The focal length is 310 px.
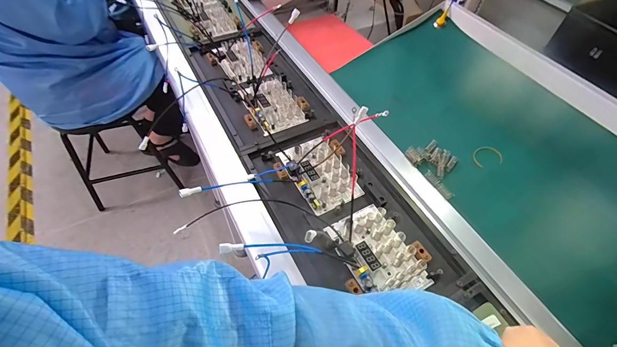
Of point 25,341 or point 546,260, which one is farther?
point 546,260

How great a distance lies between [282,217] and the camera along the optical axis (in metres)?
0.465

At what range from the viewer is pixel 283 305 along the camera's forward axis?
259mm

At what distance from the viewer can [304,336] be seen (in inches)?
9.94

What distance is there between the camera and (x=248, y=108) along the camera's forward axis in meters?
0.597

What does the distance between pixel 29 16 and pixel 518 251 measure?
1060 mm

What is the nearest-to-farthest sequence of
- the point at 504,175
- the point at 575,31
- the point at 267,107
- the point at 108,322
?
the point at 108,322 → the point at 504,175 → the point at 267,107 → the point at 575,31

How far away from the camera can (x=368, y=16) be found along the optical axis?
1.102m

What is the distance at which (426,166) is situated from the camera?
0.513 meters

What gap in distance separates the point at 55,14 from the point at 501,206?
97.2cm

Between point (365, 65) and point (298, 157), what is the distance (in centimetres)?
26.9

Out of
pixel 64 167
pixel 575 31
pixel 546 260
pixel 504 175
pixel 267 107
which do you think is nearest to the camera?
pixel 546 260

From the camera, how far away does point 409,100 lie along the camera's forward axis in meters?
0.598

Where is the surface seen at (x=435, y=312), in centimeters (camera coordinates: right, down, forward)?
(10.2, 11.2, 24.9)

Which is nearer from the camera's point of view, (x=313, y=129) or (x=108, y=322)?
(x=108, y=322)

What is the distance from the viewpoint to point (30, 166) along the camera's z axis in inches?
53.22

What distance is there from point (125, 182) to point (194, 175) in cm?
27.0

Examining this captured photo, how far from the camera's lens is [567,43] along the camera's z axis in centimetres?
208.1

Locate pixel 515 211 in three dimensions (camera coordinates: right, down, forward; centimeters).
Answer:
(31.1, 5.7, 46.7)

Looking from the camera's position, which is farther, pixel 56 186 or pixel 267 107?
pixel 56 186

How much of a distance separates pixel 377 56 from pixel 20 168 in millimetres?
1559

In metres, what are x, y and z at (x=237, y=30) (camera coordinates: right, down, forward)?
(-0.176, -0.353, 0.769)

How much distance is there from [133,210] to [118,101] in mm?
557
